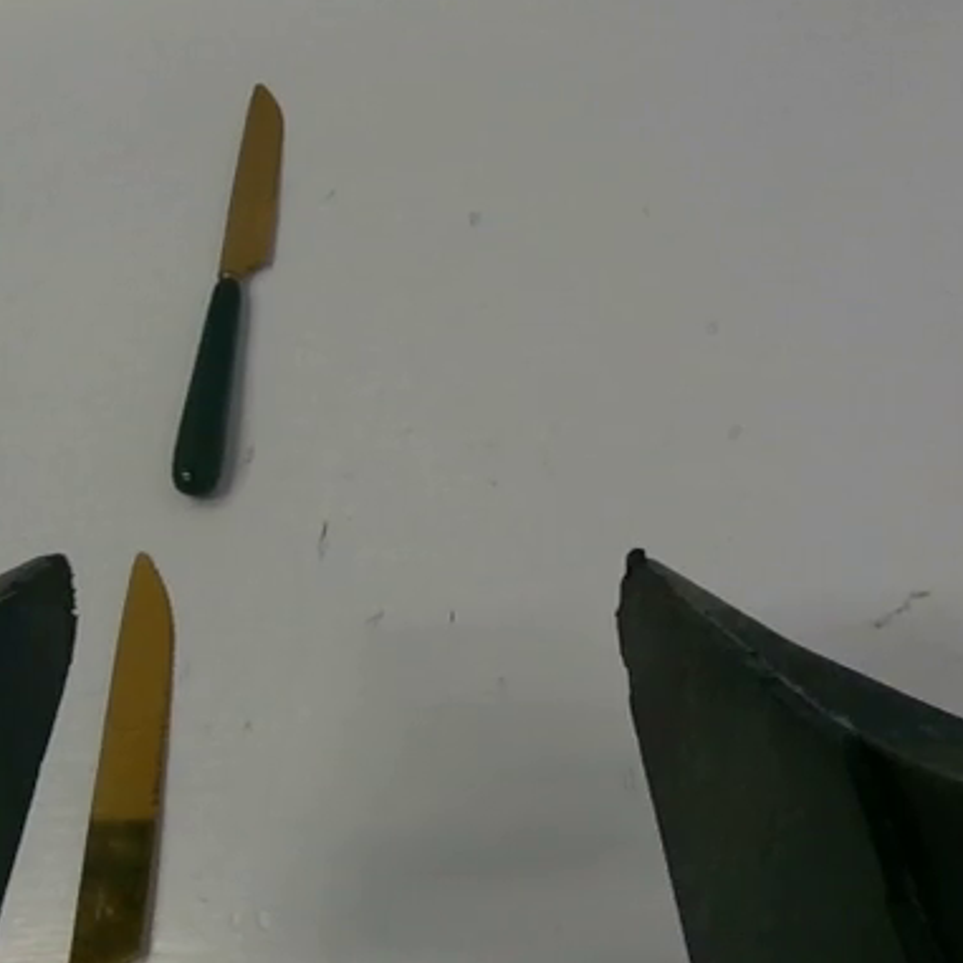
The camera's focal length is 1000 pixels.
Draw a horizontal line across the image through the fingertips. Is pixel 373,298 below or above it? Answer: above
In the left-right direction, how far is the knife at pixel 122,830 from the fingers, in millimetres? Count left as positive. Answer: +55
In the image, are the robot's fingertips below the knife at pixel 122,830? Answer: no
